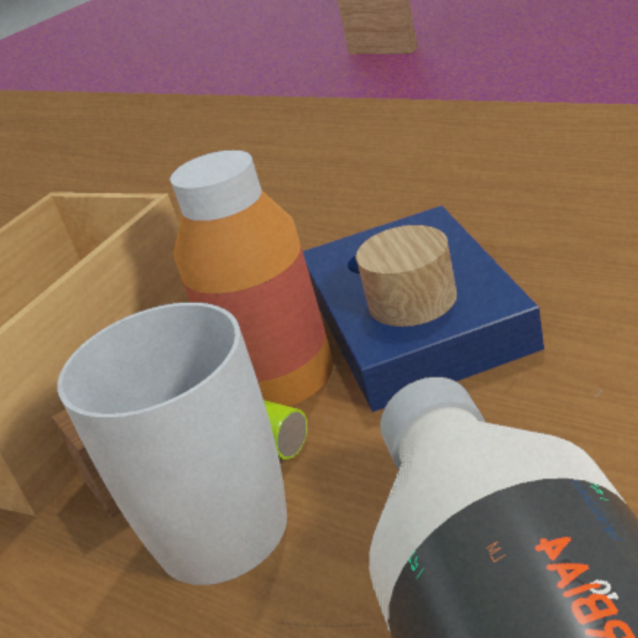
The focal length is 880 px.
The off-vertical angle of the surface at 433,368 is 0 deg.
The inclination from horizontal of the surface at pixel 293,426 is 90 deg.
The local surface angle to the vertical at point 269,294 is 0 deg.
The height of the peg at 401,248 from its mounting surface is 2.4 centimeters.
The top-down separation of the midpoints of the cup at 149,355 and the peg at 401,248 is 11.5 centimeters.
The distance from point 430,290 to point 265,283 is 6.3 centimeters.
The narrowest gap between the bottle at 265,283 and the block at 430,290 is 0.4 centimeters.
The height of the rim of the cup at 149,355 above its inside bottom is 7.2 centimeters.
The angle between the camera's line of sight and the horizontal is 32 deg.
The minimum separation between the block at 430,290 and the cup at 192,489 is 4.6 centimeters.
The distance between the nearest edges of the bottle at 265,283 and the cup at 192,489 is 3.3 centimeters.
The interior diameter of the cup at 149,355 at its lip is 5.2 centimeters.
